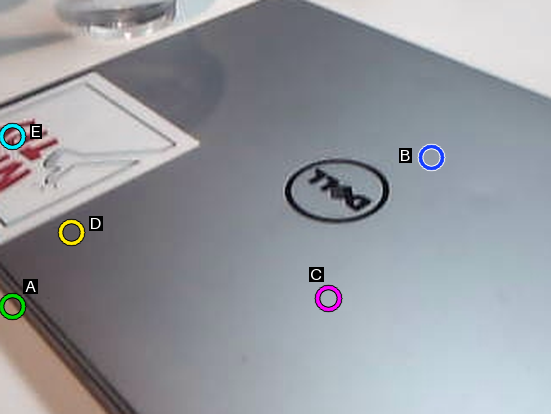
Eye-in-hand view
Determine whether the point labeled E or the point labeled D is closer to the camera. the point labeled D
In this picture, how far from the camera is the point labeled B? around 309 mm
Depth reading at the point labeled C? around 252 mm
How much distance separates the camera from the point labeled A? around 288 mm
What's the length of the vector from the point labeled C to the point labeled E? around 167 mm
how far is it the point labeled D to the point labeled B around 141 mm
